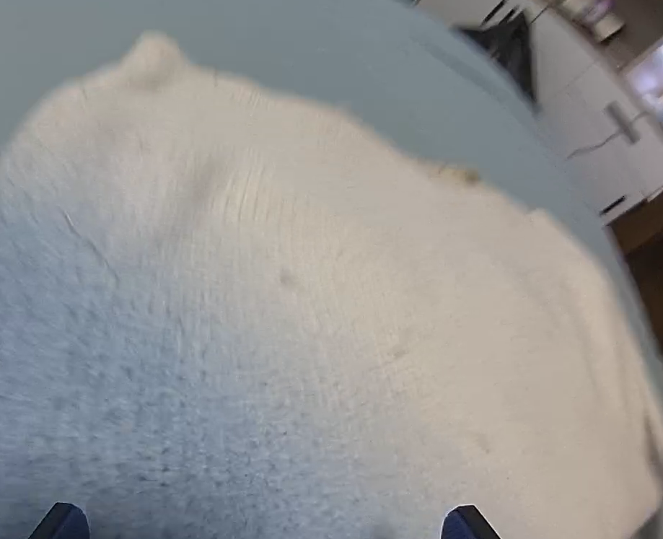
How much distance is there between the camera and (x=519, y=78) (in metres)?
1.299

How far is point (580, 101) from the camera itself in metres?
1.261

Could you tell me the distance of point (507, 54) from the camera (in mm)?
1289

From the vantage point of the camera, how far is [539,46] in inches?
53.54

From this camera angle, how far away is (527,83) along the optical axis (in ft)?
4.320

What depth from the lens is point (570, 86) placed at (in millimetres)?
1284

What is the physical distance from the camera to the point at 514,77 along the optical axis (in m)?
1.292

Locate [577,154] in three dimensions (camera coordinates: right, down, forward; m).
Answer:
(0.820, -0.420, 1.280)

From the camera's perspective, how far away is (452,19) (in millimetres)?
1663

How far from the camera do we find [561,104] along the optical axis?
1317 mm

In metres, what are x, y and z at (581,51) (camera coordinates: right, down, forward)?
(0.888, -0.812, 1.235)
